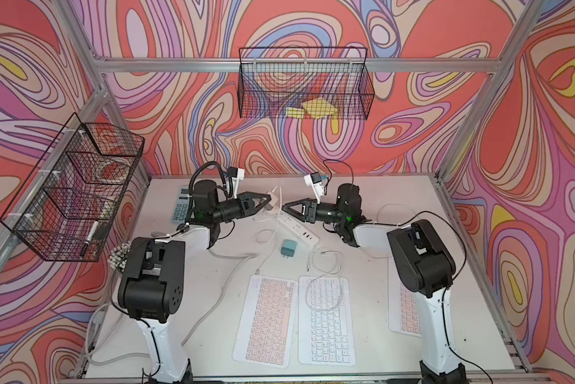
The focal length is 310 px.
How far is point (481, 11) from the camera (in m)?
0.822
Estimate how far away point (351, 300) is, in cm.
90.8
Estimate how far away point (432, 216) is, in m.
0.631
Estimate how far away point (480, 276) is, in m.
0.994
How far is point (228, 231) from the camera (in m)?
0.868
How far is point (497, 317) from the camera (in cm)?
90.2
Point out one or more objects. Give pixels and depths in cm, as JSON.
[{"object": "teal USB charger", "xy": [288, 248], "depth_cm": 99.9}, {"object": "yellow sticky notes", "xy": [317, 108], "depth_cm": 93.3}]
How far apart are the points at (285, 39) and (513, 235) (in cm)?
86.2
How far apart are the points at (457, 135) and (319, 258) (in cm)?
67.8
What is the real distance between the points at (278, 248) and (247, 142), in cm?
41.6
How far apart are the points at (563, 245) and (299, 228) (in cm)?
68.1
